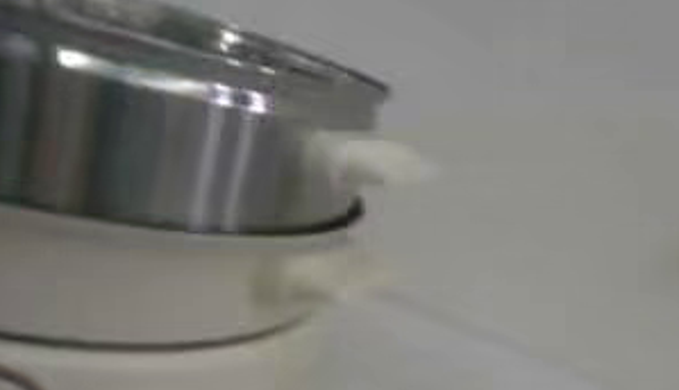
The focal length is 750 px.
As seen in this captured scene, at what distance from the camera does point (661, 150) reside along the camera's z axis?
625 millimetres

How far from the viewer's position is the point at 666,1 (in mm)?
623

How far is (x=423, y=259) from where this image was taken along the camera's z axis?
0.714 metres

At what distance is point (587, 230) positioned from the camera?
65.1cm

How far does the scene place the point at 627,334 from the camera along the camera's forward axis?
63.6 centimetres

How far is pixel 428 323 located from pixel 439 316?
0.020 m

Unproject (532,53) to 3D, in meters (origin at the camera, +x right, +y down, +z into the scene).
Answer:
(0.175, -0.128, 0.672)

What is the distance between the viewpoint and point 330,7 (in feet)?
2.453

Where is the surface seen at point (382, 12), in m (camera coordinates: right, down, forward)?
(0.044, -0.169, 0.728)

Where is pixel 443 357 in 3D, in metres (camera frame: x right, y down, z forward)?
(0.091, 0.141, 0.641)

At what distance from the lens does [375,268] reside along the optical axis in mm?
733

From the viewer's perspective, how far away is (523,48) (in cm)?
67.5

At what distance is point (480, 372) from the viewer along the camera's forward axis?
0.644 metres
